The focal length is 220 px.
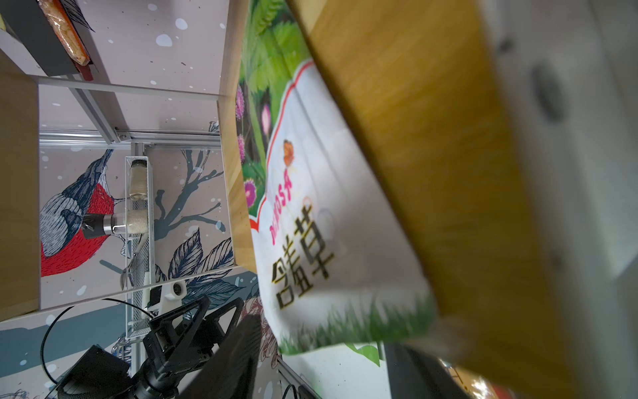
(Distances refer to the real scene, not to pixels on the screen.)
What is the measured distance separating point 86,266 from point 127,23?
59.3 centimetres

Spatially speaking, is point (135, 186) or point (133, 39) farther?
point (135, 186)

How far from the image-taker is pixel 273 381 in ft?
2.404

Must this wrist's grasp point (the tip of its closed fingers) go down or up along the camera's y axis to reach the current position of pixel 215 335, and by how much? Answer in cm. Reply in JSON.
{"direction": "down", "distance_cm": 16.4}

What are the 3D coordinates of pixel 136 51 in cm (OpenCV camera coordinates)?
(-42.0, -31.0, 51.0)

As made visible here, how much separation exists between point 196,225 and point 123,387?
0.501 meters

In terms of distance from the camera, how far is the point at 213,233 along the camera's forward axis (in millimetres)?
776

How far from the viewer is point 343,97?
0.069m

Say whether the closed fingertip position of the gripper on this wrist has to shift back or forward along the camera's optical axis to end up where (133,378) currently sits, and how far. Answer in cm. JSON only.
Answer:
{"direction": "forward", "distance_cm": 22.8}

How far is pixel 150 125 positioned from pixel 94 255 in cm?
39.0

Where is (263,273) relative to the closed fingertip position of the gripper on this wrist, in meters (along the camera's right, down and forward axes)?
(-0.029, -0.016, 0.016)

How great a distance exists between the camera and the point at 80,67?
13.31 inches

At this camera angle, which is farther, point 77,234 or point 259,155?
point 77,234

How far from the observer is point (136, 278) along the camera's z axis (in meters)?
0.606

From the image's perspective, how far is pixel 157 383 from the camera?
30.8 centimetres

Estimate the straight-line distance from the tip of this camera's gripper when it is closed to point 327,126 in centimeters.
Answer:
7.6

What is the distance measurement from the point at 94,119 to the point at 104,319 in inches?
19.51

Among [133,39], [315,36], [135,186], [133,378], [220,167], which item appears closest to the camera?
[315,36]

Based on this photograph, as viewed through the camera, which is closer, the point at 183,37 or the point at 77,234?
the point at 183,37

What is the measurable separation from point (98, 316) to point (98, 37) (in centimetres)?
63.8

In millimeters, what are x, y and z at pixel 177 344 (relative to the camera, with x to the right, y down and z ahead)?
(-186, 179, 291)

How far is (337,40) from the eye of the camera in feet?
0.225

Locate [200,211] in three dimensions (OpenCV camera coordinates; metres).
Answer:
(-0.416, 0.046, 0.776)

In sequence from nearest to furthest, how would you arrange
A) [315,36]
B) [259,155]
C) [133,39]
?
[315,36]
[259,155]
[133,39]

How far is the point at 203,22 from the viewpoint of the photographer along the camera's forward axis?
19.04 inches

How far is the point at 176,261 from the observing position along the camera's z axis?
2.332ft

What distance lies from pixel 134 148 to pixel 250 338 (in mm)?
859
